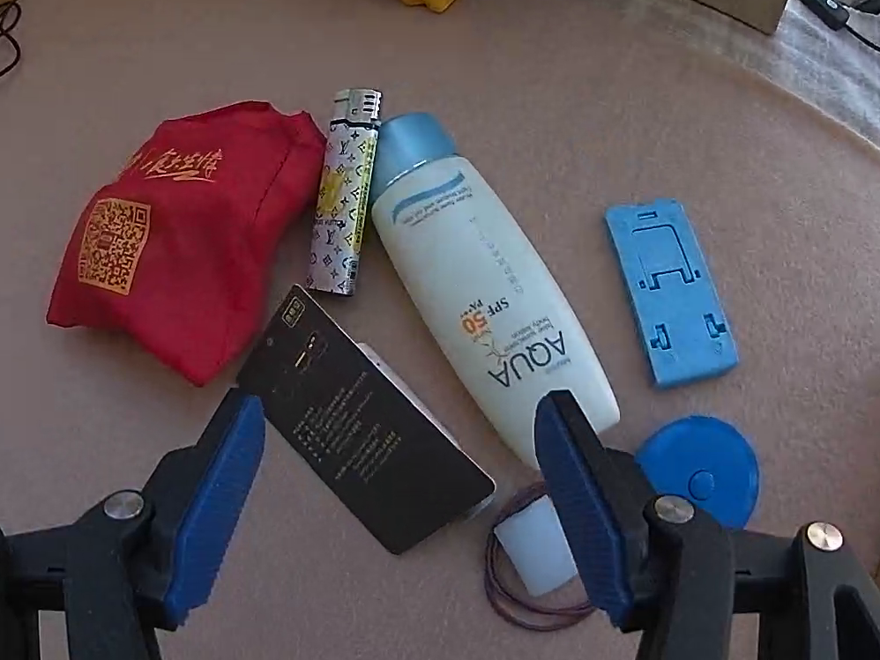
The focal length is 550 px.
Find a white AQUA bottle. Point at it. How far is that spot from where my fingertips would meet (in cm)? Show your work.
Where the fingertips would meet: pixel (401, 409), depth ≈ 12.9 cm
White AQUA bottle: pixel (481, 300), depth ≈ 17.9 cm
Ahead = object depth − fingertip depth = 17.9 − 12.9 = 5.0 cm
Right of the fingertips ≈ 2.7 cm
Down from the fingertips ≈ -2.3 cm
Straight-line distance = √(ahead² + right² + down²) = √(5.0² + 2.7² + (-2.3)²) = 6.1 cm
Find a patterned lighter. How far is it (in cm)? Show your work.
Location: (342, 193)
Edges: (329, 294), (359, 88)
Size in the image = √((359 − 329)² + (294 − 88)²) = 208 px
Actual size ≈ 8.1 cm
Distance from the camera = focal length × actual size ÷ size in the image = 550 × 8.1 ÷ 208 = 21.4 cm
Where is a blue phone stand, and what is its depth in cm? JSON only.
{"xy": [668, 296], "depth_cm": 18.9}
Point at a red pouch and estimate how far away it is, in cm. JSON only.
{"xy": [177, 247], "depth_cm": 18.7}
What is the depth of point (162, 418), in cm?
20.1
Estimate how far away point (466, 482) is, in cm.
15.3
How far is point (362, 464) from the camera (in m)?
0.174
